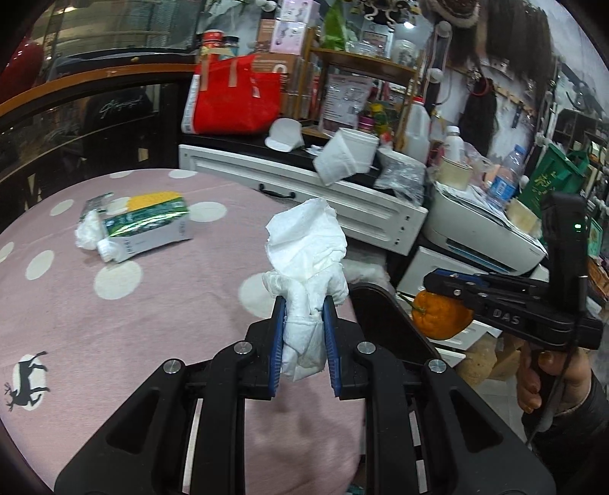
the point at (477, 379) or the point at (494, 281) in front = The point at (494, 281).
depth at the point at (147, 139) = 103 centimeters.
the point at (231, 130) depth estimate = 62 centimeters.
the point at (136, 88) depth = 80 centimeters.
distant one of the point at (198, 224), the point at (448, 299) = The point at (198, 224).
